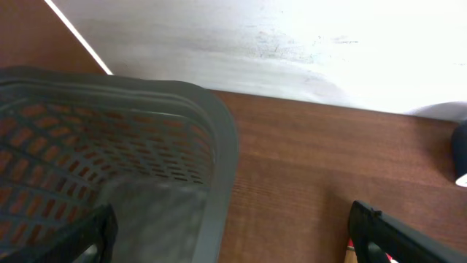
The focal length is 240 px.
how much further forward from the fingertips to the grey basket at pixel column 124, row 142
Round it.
0.22 meters.

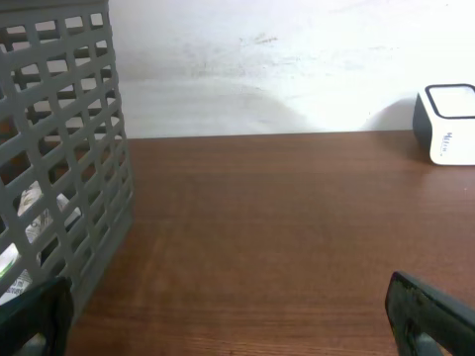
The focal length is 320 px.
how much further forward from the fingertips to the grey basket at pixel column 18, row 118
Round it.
0.12 meters.

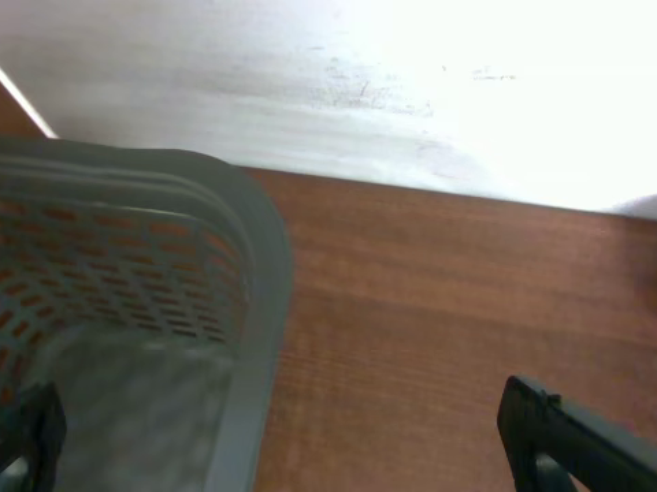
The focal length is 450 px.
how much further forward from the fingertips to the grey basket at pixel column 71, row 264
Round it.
0.22 meters.

